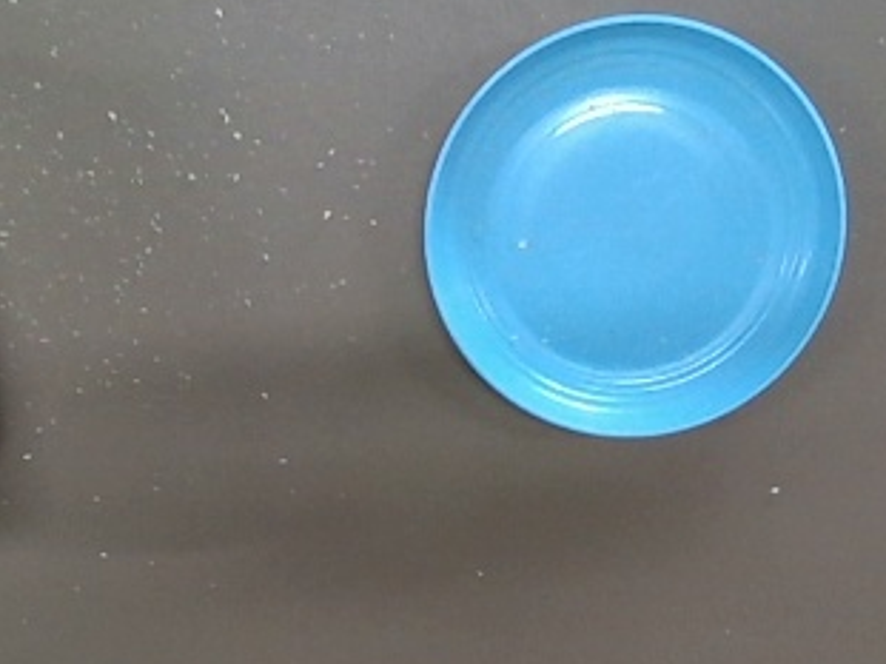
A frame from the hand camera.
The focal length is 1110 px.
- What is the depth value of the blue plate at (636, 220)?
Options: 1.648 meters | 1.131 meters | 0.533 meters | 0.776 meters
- 0.533 meters
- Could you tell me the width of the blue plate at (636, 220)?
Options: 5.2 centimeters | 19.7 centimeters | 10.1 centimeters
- 19.7 centimeters
